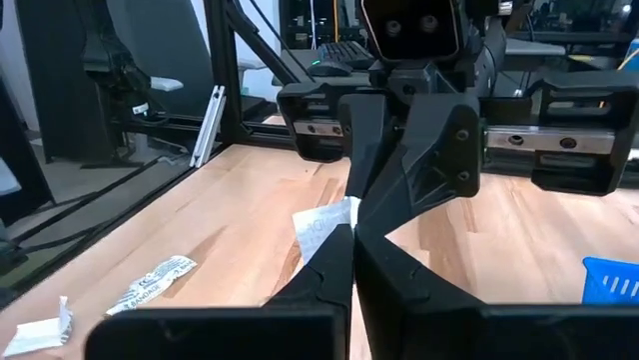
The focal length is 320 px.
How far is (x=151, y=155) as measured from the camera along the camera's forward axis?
2541mm

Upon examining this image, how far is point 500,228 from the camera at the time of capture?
0.391 meters

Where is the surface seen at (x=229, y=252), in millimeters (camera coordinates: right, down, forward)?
(-104, 78, 349)

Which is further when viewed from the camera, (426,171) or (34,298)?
(34,298)

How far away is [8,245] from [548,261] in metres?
0.530

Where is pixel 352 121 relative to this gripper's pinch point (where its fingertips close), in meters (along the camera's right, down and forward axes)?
(0.004, -0.049, 0.063)

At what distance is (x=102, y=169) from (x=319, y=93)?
104.56 inches

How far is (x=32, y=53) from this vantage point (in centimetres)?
208.2

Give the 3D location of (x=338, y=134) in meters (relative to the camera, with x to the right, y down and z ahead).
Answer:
(0.008, -0.030, 0.212)

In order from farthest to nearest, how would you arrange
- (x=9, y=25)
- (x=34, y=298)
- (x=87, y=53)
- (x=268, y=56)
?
(x=9, y=25) > (x=87, y=53) > (x=268, y=56) > (x=34, y=298)

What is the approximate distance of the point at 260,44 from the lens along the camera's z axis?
20.81 inches

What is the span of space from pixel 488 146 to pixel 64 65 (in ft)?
9.035

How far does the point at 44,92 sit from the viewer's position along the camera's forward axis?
7.187 feet

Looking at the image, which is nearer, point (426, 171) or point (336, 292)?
point (336, 292)

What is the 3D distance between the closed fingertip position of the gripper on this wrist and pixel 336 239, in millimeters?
20

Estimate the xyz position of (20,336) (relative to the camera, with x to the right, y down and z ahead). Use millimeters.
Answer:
(-241, 123, 254)

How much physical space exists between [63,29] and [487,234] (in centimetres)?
266.0

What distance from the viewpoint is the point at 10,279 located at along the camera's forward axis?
29.1 centimetres

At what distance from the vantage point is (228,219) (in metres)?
0.402

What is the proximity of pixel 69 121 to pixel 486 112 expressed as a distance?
2874 millimetres

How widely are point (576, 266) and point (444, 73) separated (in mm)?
289

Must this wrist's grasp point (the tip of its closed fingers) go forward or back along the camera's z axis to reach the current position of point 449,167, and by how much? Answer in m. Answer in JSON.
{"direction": "forward", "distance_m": 0.057}

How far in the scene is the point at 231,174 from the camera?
50.8 centimetres

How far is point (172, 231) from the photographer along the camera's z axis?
38.0 centimetres

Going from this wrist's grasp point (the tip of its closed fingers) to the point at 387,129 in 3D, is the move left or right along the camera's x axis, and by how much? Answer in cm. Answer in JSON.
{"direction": "right", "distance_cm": 2.2}

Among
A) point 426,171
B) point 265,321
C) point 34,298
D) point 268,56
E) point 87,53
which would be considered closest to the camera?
point 265,321

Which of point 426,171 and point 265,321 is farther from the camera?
point 426,171
